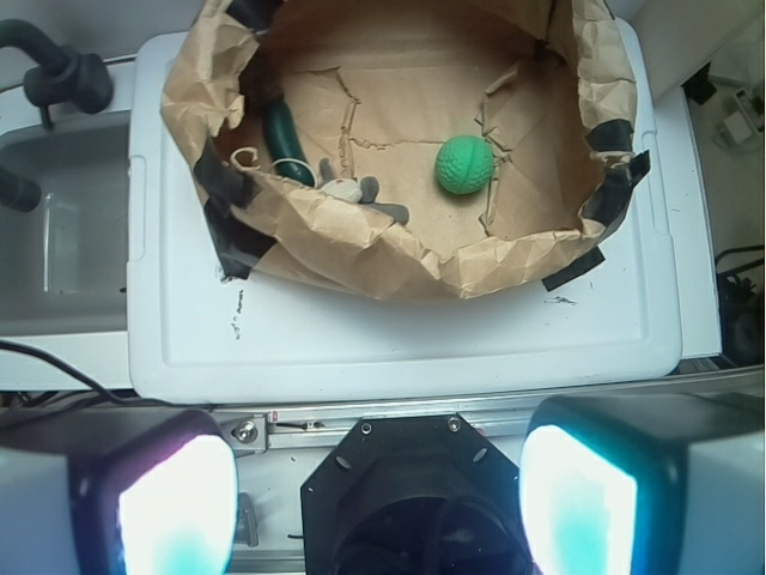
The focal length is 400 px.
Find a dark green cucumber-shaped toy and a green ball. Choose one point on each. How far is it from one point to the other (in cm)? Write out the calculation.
Dark green cucumber-shaped toy: at (285, 137), depth ≈ 29.4 cm
Green ball: at (466, 163), depth ≈ 26.5 cm
Difference in the image plane ≈ 13.2 cm
Depth difference = 29.4 - 26.5 = 2.9 cm
Straight-line distance = √(difference in the image plane² + depth difference²) = √(13.2² + 2.9²) = 13.5 cm
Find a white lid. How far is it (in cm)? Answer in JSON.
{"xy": [395, 342], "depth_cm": 29.2}
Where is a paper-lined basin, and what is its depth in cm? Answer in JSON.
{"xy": [360, 256], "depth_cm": 18.8}
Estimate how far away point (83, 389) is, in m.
0.311
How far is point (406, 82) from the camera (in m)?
0.306
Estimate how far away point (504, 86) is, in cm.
29.9
